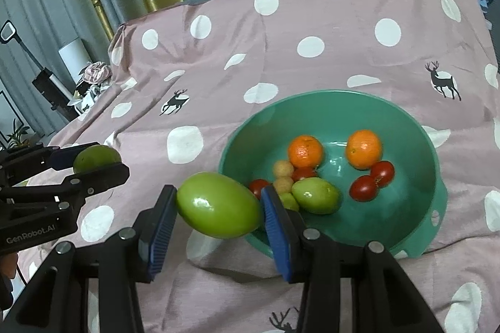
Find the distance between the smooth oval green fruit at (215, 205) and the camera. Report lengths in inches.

3.9

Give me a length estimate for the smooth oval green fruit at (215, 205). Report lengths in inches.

1.7

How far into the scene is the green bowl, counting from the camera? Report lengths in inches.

6.0

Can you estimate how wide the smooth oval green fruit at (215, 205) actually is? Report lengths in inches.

1.2

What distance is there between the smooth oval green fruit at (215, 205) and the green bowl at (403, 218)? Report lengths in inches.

7.6

